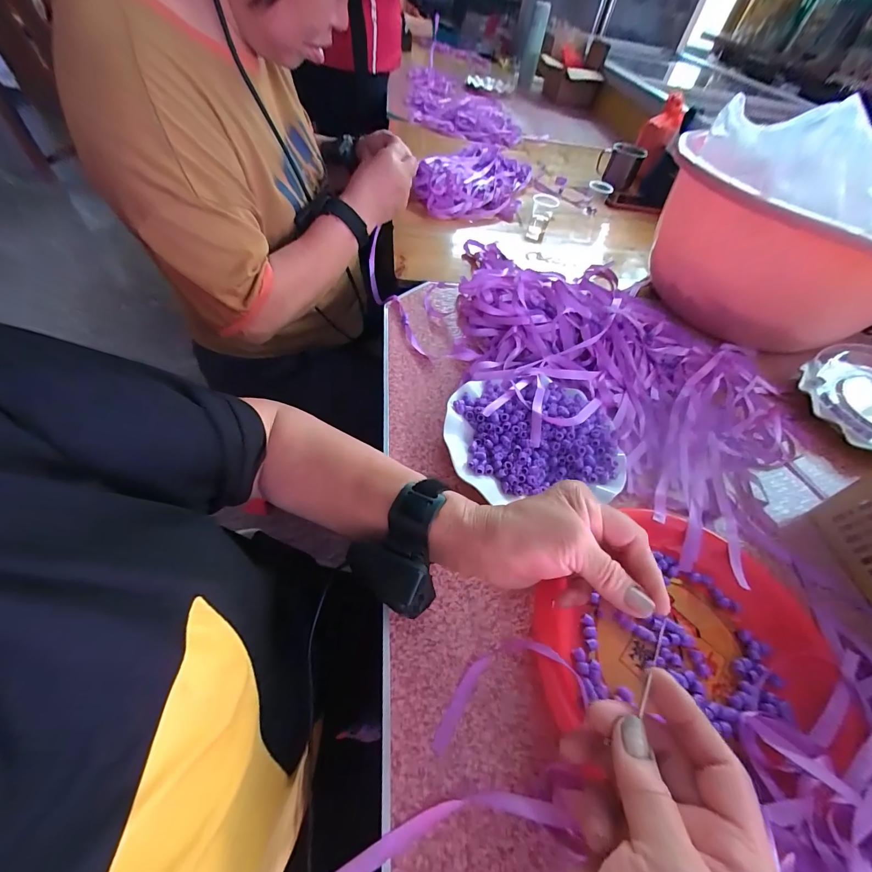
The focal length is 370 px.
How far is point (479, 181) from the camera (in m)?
0.77
